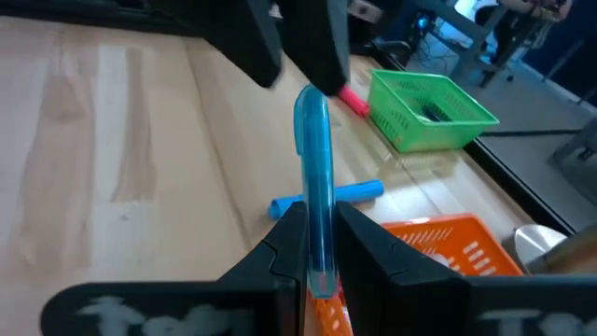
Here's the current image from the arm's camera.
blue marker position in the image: 313,202
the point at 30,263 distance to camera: 18.0 centimetres
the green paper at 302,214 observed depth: not in the image
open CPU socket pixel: open CPU socket not found
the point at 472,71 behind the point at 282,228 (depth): 319.7 centimetres
